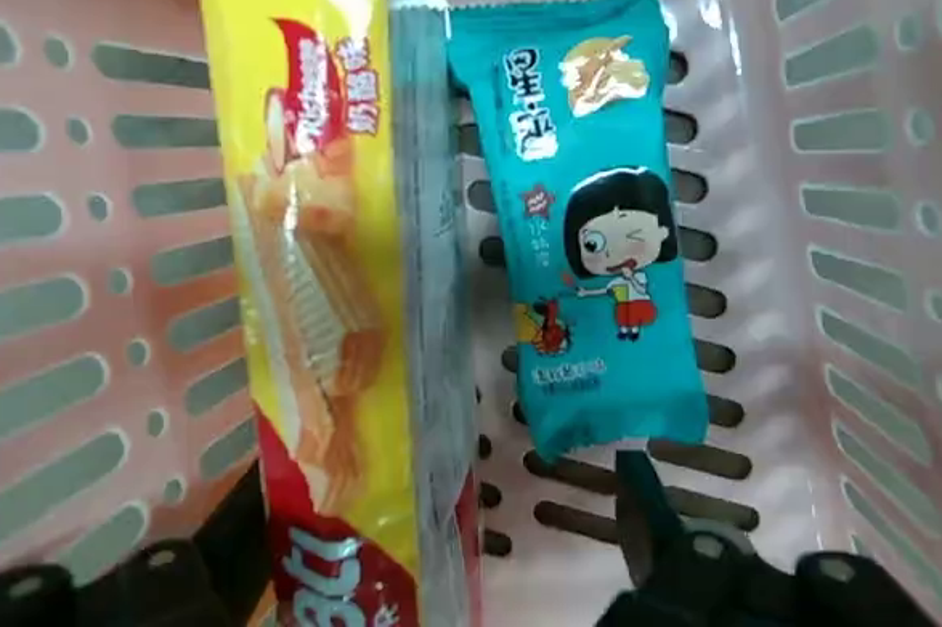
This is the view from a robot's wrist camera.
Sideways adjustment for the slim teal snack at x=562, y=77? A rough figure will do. 3 centimeters to the right
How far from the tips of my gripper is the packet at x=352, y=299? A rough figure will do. 7 centimeters
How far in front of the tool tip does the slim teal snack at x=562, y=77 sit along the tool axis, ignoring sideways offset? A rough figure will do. 1 centimeter
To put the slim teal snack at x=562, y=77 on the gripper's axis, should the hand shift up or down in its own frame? up
